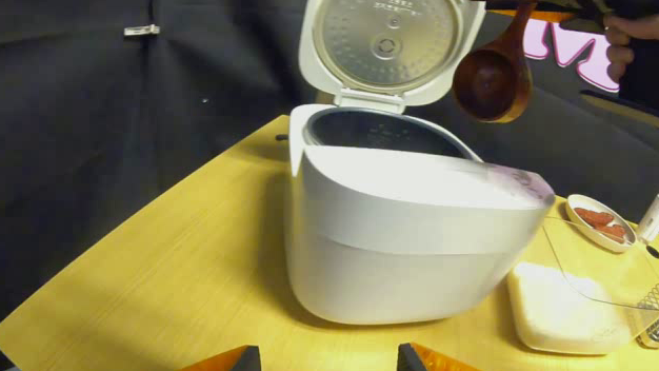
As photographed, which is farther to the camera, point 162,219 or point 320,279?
point 162,219

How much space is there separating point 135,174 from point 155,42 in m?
0.40

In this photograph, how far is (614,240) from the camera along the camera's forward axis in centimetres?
51.5

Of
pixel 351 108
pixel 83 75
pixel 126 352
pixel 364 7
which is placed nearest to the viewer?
pixel 126 352

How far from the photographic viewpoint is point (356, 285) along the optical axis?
0.26m

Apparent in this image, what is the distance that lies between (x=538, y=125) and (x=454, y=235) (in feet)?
2.24

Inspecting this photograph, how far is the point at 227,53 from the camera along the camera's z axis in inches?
29.90

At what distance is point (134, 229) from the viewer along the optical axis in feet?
1.24

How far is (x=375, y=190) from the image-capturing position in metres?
0.21

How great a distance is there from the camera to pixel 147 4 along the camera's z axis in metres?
0.63

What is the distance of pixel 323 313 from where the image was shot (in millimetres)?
283

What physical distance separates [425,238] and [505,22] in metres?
0.72

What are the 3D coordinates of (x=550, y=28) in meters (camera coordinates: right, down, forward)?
(0.529, -0.436, 0.598)

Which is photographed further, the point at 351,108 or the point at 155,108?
the point at 155,108

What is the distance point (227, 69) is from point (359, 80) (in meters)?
0.47

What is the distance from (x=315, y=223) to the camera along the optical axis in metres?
0.24

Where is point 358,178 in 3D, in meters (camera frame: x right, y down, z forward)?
(0.019, -0.005, 0.215)

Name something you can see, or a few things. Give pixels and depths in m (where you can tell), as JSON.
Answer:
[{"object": "dark wooden spoon", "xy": [494, 81]}, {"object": "pale wood-grain table", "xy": [200, 276], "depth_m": 0.335}, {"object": "small oval dish", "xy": [600, 221], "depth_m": 0.579}, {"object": "bottle", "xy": [657, 211]}, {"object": "smooth white rice cooker", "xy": [405, 239], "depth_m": 0.226}, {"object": "white rectangular tray", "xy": [561, 307], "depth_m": 0.325}]
